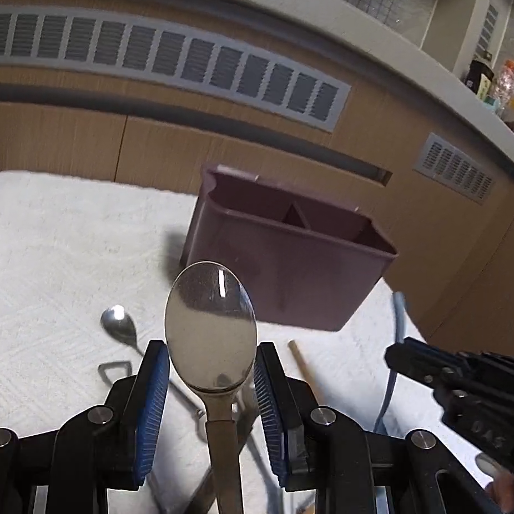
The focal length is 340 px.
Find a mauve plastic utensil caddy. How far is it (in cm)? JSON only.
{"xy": [308, 258], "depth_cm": 27.4}
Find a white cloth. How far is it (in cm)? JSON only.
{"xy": [0, 339], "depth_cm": 21.4}
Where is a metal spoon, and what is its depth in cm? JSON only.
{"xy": [209, 316], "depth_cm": 12.3}
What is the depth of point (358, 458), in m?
0.06
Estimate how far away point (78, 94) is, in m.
0.38
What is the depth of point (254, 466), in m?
0.20
